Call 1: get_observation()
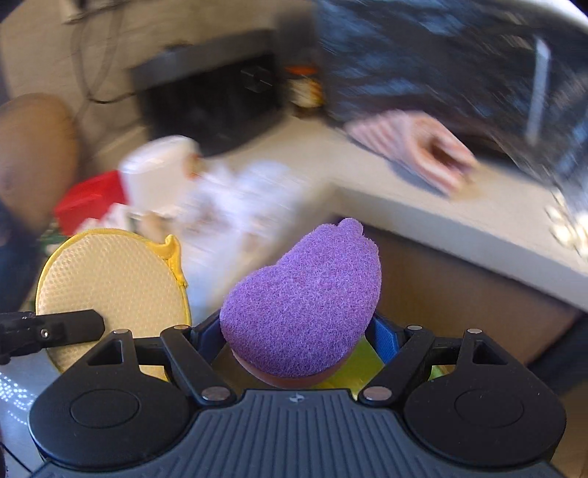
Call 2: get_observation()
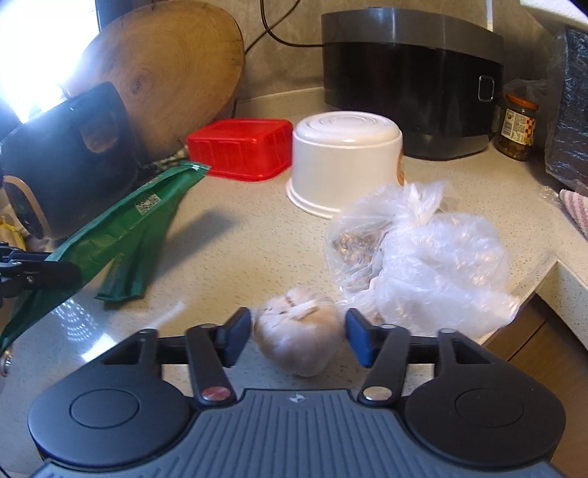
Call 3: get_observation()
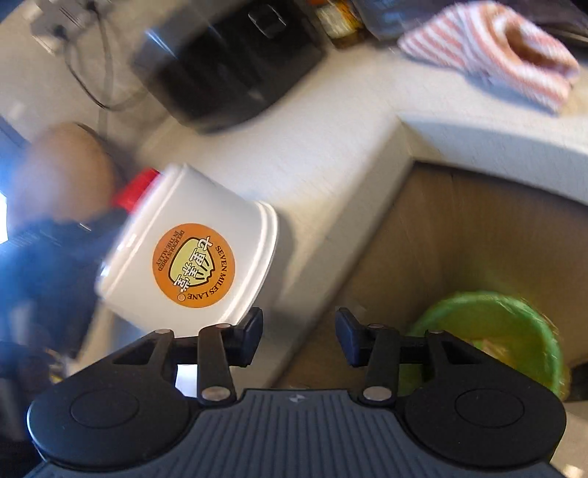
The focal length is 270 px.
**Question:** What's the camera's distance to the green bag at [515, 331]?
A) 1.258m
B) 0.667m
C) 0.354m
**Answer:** C

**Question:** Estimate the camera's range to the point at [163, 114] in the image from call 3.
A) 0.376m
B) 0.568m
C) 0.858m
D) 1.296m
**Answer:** B

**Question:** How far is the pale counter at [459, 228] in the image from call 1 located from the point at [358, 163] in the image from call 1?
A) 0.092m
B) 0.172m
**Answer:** B

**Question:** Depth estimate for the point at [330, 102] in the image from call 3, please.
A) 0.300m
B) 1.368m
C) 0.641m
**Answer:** A

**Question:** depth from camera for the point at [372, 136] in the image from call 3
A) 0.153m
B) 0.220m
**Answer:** B

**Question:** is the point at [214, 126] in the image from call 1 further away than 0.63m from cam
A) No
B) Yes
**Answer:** A

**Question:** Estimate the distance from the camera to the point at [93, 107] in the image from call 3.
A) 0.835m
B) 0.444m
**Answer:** B

